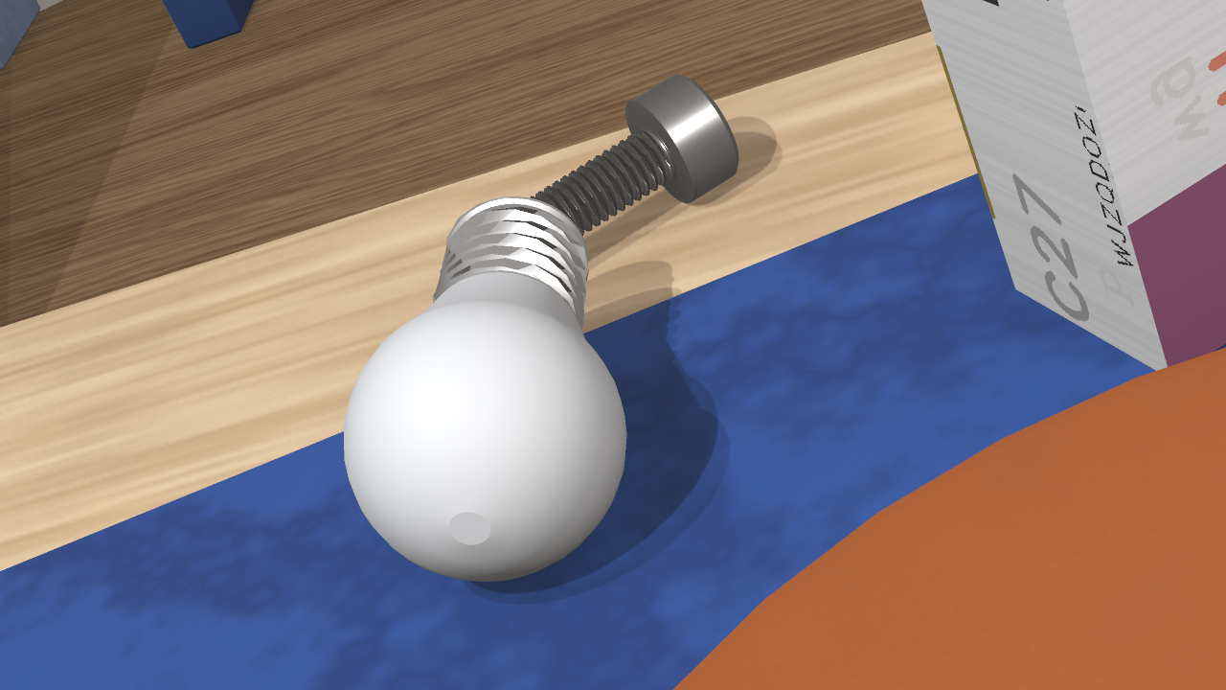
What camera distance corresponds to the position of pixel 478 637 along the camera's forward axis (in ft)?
1.068

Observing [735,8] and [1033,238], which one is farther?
[735,8]

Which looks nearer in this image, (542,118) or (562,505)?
(562,505)

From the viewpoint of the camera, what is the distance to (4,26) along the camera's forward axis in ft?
8.722

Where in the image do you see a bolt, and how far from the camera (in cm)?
(654, 154), 40.4 cm

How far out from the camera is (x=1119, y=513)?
270 mm

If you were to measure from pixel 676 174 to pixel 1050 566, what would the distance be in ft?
0.518

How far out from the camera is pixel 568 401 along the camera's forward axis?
312 mm

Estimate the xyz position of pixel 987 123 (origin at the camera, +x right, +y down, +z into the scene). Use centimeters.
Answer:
(5.7, -3.4, 32.1)

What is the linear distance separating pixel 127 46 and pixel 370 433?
2311mm

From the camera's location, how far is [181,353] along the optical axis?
0.441 meters

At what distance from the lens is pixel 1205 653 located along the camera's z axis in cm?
25.7

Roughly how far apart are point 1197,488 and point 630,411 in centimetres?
11.6

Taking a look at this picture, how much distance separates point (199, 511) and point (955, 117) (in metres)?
0.159

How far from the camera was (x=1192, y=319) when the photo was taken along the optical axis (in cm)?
31.1

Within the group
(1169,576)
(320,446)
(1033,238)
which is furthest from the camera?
(320,446)

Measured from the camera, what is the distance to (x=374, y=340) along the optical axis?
0.415 m

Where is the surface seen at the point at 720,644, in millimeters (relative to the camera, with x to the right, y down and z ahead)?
(14, 38, 268)
